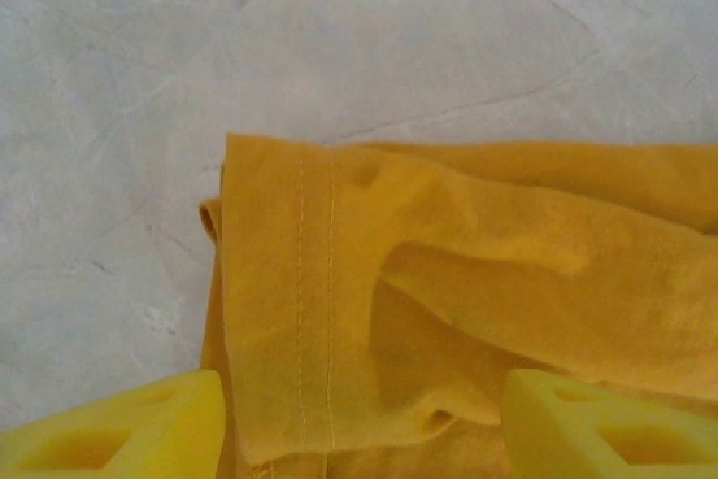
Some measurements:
### I'm trying to aim at the stitched hem at (314,319) — tell me the sideways and up/down shift.
0.010m to the left, 0.001m up

### How far in front of the end effector tip, along its axis, is the stitched hem at (314,319)?
0.021m

